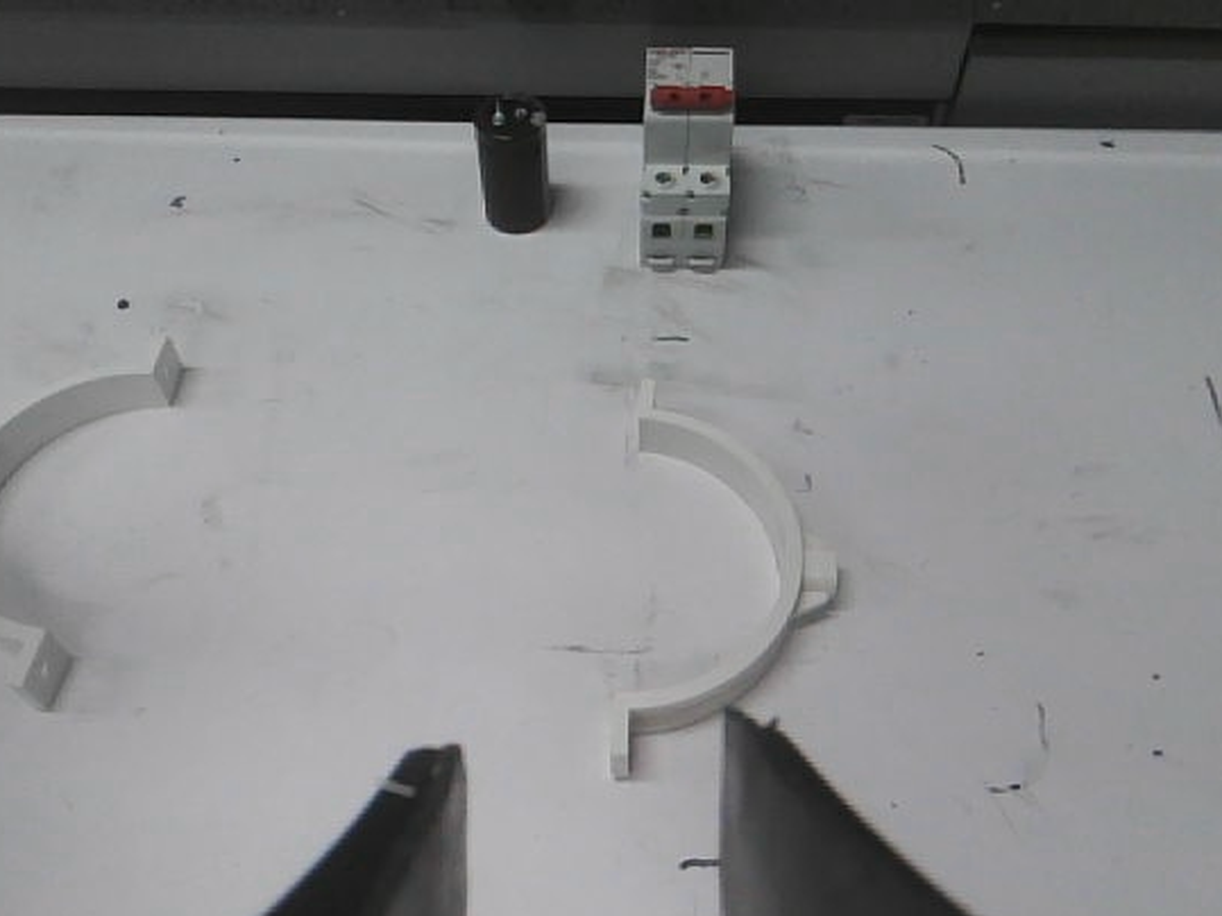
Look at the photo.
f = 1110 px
Q1. how long is the dark cylinder @ column 511, row 119 actually, not in the image
Roughly is fine.
A1. 2 inches

Q2. Let me know whether the dark cylinder @ column 511, row 119 exceeds 2 inches in width. Write 1 for yes and 0 for no.
A2. 0

Q3. Need depth of the dark cylinder @ column 511, row 119 from the camera. Roughly is fine.
A3. 18 inches

